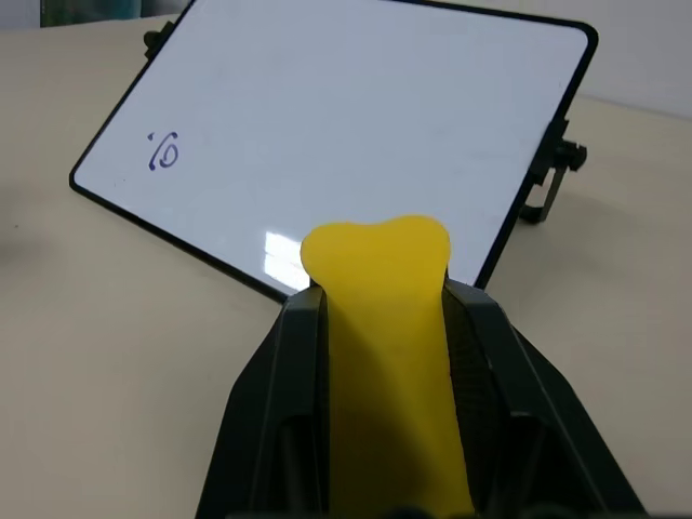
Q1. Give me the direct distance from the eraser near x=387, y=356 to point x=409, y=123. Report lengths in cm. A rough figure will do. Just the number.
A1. 18

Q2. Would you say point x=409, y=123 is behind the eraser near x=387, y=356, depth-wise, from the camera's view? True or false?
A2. True.

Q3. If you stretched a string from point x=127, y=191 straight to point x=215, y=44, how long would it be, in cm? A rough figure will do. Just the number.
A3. 12

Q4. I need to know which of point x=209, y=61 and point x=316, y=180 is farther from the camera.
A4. point x=209, y=61

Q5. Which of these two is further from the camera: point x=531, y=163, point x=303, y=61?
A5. point x=303, y=61

